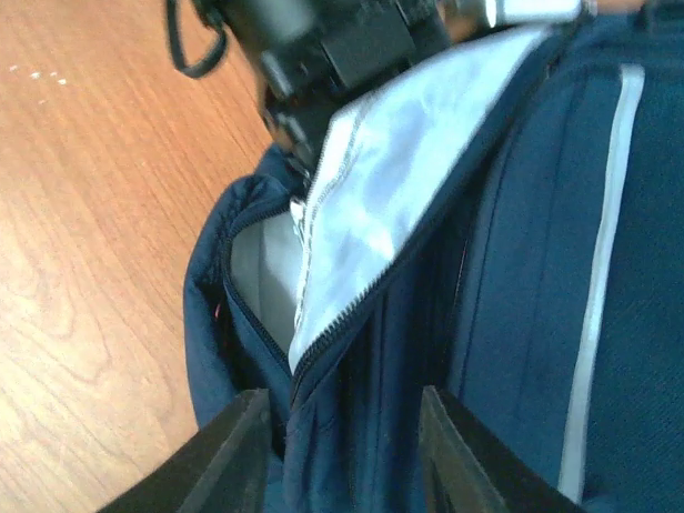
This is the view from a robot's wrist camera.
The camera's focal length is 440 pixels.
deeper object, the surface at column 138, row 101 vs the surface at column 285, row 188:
surface at column 138, row 101
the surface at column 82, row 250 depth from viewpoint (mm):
240
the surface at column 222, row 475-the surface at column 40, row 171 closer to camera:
surface at column 222, row 475
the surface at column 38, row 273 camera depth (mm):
235
